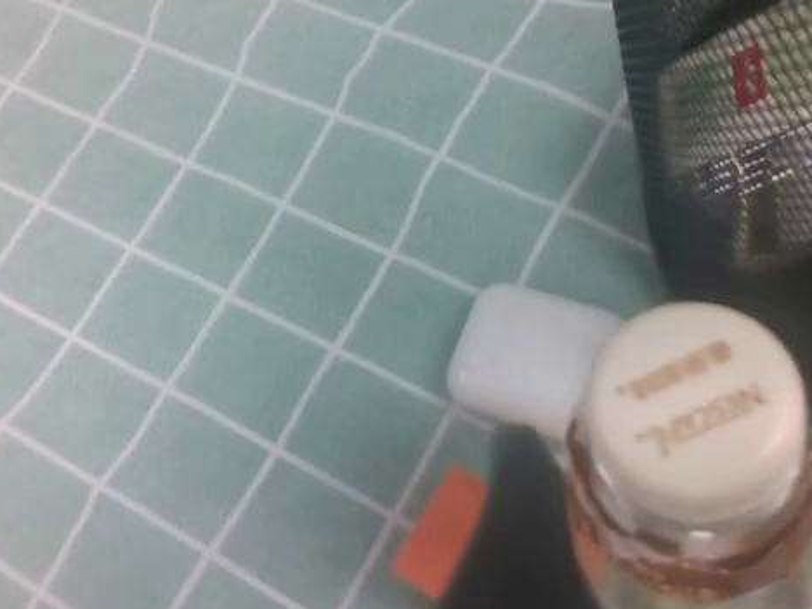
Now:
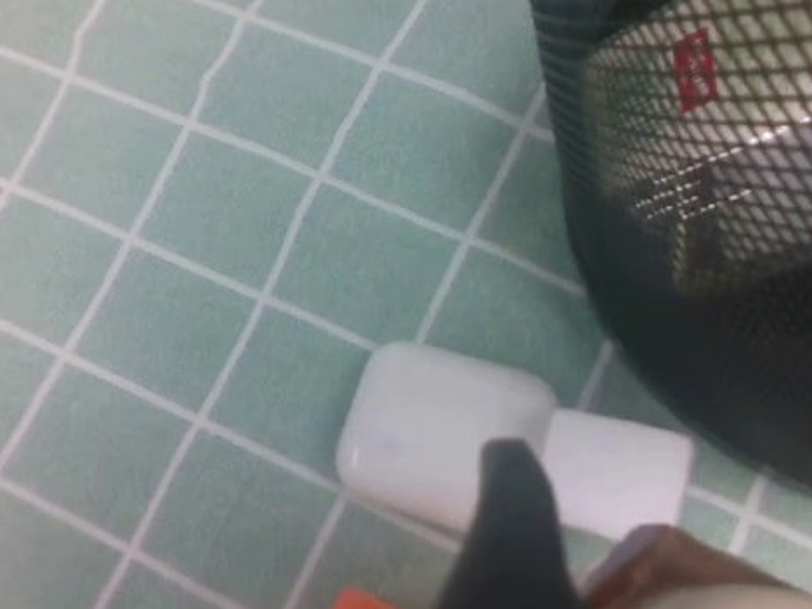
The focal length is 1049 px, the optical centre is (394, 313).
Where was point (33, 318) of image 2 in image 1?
[203, 266]
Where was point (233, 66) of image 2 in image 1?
[371, 70]
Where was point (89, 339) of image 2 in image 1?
[247, 283]
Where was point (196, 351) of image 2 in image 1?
[334, 294]
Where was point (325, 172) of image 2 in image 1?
[443, 153]
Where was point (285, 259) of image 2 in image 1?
[409, 222]
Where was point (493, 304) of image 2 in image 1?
[579, 260]
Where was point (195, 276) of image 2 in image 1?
[335, 235]
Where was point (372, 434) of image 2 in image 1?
[477, 354]
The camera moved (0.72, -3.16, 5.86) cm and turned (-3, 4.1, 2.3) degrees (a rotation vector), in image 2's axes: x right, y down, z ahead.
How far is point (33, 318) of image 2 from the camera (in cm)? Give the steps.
In image 1: (203, 266)
Lens distortion: small
Corrected for the turn = (203, 266) rotated by (3, -4.1, -2.3) degrees = (121, 219)
Disparity in y = 219 - 318 = -99 px
Pixels from centre = 219 - 313 = -94 px
Depth = (focal length * move down - pixels from centre * move ahead) / disparity = (1049 * (-3.16) - (-94) * 5.86) / (-99) = (-3314.84 - (-550.84)) / (-99) = -2764 / (-99) = 27.9 cm
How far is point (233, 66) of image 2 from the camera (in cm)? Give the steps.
In image 1: (371, 70)
Lens distortion: small
Corrected for the turn = (371, 70) rotated by (3, -4.1, -2.3) degrees = (284, 13)
Disparity in y = 13 - 66 = -53 px
Pixels from centre = 13 - 313 = -300 px
Depth = (focal length * move down - pixels from centre * move ahead) / disparity = (1049 * (-3.16) - (-300) * 5.86) / (-53) = (-3314.84 - (-1758)) / (-53) = -1556.84 / (-53) = 29.4 cm
